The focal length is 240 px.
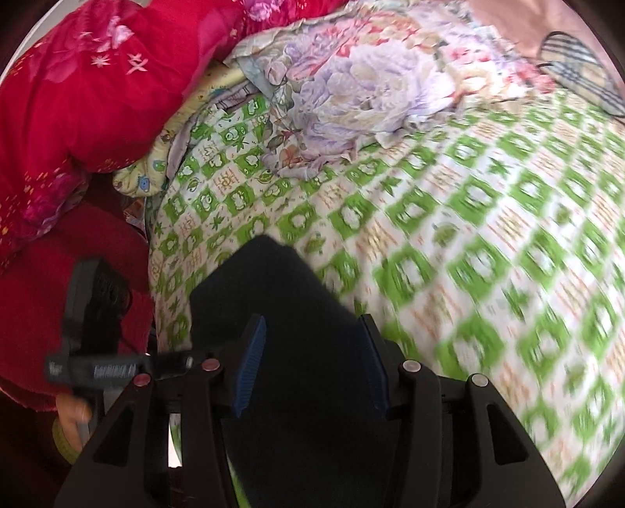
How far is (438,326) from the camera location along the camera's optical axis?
0.14m

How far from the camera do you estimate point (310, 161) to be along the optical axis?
0.29 m

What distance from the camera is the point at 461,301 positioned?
14.0cm

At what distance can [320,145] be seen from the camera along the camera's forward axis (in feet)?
0.92

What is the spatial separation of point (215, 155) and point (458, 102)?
353 millimetres

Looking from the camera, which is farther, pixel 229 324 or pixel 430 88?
pixel 430 88

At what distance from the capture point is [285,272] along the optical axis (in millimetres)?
170

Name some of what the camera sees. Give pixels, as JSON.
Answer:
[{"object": "red blanket", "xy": [97, 97]}, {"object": "red sleeve", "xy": [58, 312]}]

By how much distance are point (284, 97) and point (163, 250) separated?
302 mm

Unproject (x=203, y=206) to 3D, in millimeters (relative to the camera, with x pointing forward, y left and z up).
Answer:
(329, 160, 75)

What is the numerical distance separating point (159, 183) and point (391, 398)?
1.494 ft

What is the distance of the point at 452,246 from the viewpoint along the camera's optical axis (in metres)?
0.16

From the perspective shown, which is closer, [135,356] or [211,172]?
[135,356]

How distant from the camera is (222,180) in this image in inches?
12.61

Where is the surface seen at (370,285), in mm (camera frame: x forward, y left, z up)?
(180, -46, -21)

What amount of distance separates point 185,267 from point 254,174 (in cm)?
16.2

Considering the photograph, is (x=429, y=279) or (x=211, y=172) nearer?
(x=429, y=279)

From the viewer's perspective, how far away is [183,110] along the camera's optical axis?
0.893ft
